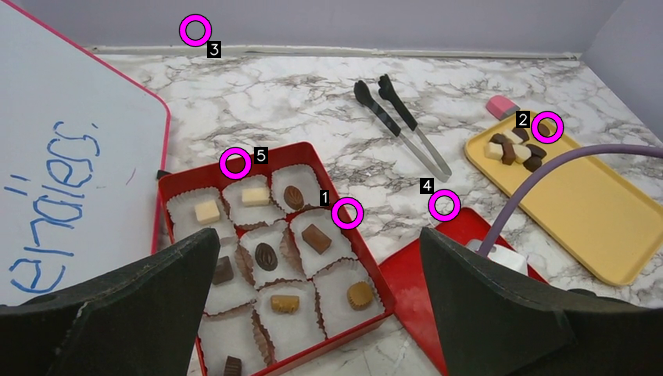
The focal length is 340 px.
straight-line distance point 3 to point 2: 687 mm
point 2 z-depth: 627 mm
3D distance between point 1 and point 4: 184 mm
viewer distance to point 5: 438 mm
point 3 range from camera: 634 mm
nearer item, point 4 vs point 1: point 1
